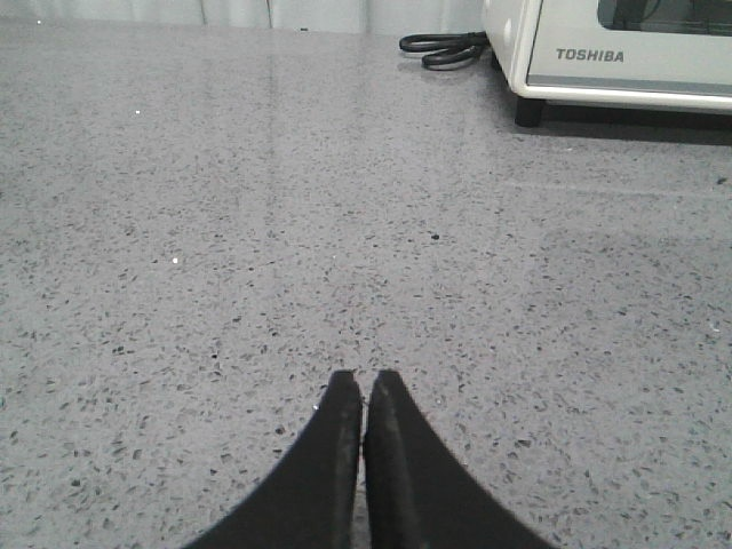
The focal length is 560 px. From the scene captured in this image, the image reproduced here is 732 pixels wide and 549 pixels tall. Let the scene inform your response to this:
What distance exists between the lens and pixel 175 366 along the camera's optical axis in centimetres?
19.3

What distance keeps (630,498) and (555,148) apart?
24.6cm

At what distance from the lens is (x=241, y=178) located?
0.311m

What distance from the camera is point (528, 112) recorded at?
14.82 inches

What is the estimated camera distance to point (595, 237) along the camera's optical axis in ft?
0.881

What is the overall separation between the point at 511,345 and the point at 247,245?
0.406ft

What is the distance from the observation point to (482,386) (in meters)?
0.189

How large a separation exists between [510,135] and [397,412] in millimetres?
313

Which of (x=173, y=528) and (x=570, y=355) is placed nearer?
(x=173, y=528)

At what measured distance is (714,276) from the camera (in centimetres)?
24.5

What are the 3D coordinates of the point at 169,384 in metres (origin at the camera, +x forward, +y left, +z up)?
(0.186, 0.064, -0.044)

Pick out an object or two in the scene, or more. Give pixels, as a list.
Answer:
- black power cord (445, 48)

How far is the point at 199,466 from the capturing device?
16.1cm

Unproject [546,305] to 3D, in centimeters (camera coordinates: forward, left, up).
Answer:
(22.5, -7.1, -2.2)

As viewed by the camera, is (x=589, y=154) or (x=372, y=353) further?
(x=589, y=154)

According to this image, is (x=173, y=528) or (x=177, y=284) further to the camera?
(x=177, y=284)

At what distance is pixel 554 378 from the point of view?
0.192 meters

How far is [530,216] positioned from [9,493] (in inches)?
9.29
